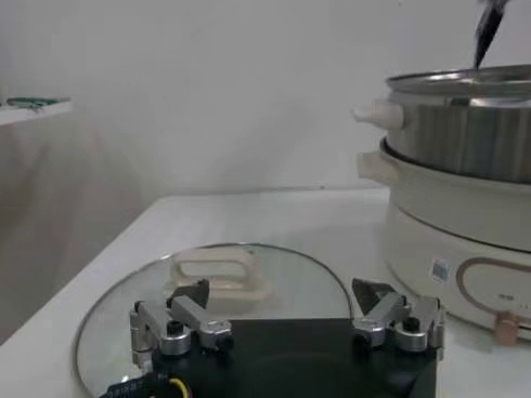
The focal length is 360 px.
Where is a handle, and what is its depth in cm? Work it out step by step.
Pixel: (384, 114)
Edges: (360, 107), (403, 120)
Size in pixels = sqrt((403 - 360)^2 + (120 - 107)^2) = 45 px
Actual size: about 4.6 cm
Depth = focal length * actual size / size in pixels = 360 * 4.6 / 45 = 36.8 cm
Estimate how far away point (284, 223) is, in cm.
58.8
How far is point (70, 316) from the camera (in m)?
0.395
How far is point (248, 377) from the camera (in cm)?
13.9
